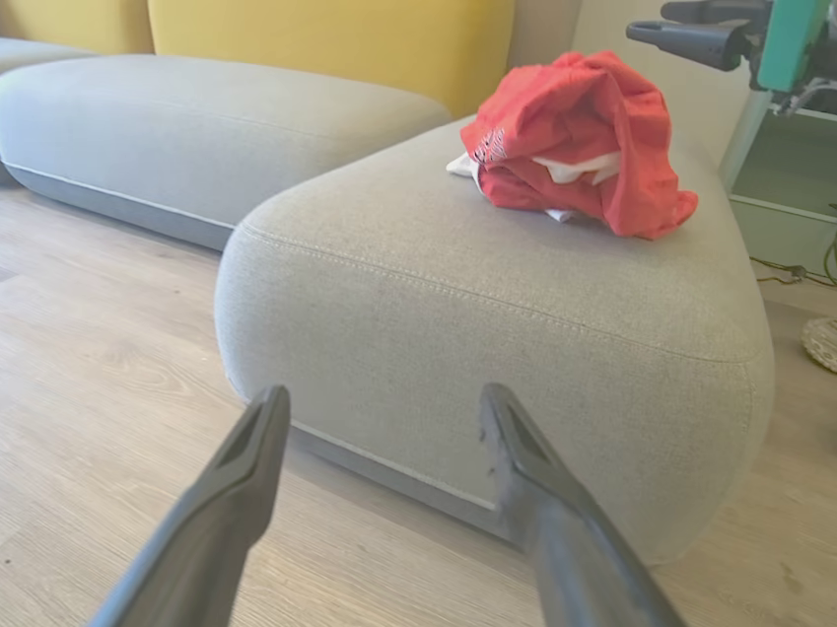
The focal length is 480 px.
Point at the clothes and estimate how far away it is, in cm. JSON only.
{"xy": [576, 139], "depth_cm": 44.7}
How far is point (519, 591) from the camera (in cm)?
56.7
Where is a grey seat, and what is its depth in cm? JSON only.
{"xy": [462, 297], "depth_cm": 44.5}
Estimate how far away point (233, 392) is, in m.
0.811
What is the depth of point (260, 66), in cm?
136.6
